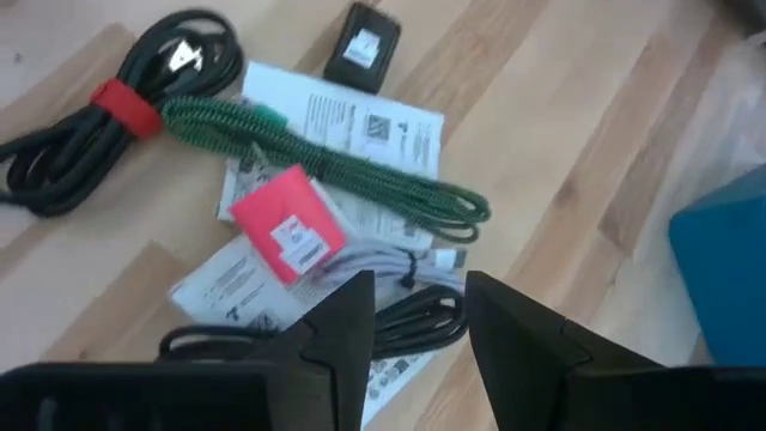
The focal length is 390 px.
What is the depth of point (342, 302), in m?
0.083
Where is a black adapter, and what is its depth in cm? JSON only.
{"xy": [362, 47], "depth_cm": 20.4}
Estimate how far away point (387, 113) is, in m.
0.222
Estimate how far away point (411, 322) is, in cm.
18.8
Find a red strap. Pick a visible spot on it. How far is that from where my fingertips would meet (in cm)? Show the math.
Where the fingertips would meet: pixel (422, 284), depth: about 10.9 cm
Red strap: pixel (109, 109), depth: about 16.7 cm
Forward = object depth - fingertip depth = 16.7 - 10.9 = 5.8 cm
Right of the fingertips: about -13.0 cm
Down from the fingertips: about -6.6 cm
Distance = sqrt(forward^2 + right^2 + down^2) = sqrt(5.8^2 + (-13.0)^2 + (-6.6)^2) = 15.7 cm
